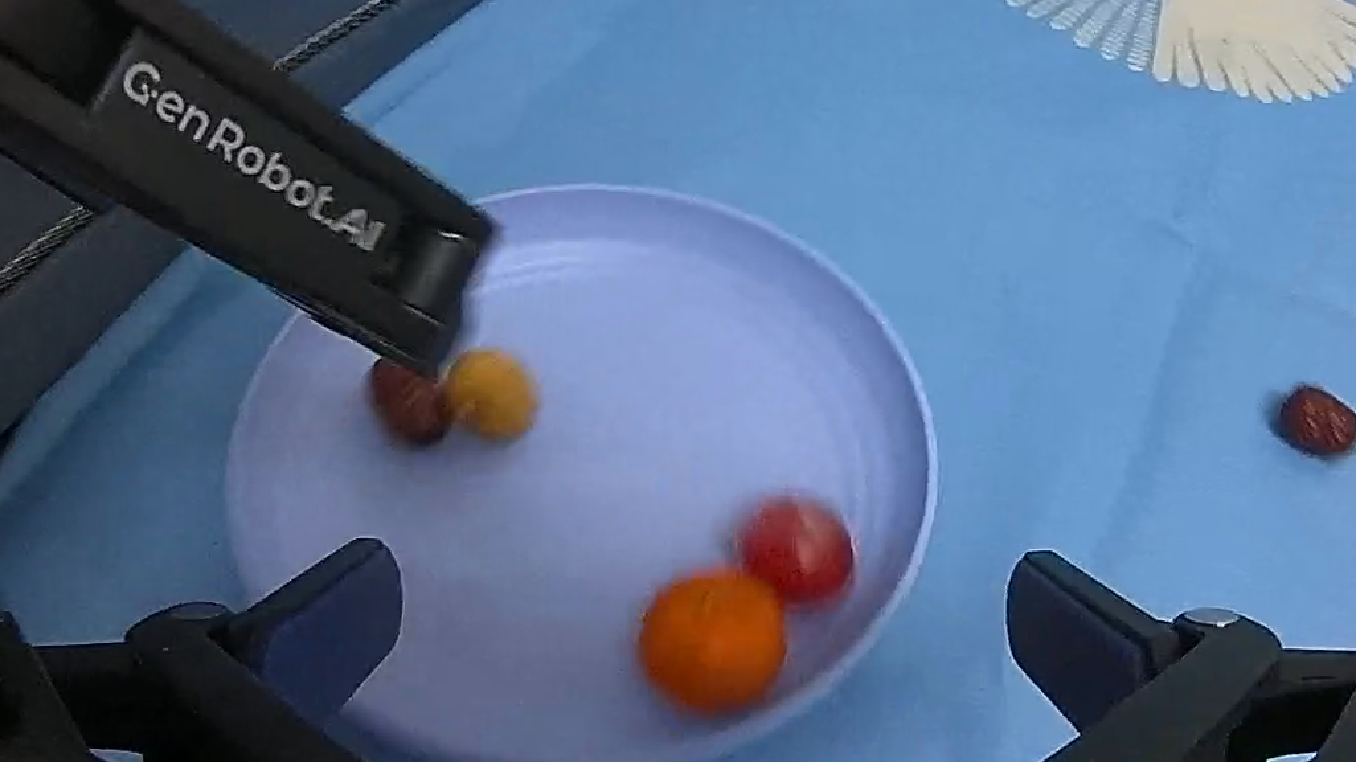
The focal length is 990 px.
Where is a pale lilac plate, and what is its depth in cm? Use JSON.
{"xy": [715, 285], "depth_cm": 32.9}
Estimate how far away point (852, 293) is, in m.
0.310
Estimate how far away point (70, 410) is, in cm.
27.6
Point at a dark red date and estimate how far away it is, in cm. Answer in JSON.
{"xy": [410, 406], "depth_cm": 28.3}
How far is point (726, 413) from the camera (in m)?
0.300
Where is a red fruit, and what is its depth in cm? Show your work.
Location: (797, 549)
Edges: (751, 513), (847, 586)
Span in pixels = sqrt((847 - 751)^2 + (586 - 513)^2) = 121 px
Physical span ≈ 3.2 cm
Depth = focal length * physical span / span in pixels = 990 * 3.2 / 121 = 26.2 cm
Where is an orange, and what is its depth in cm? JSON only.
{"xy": [715, 642], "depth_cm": 22.9}
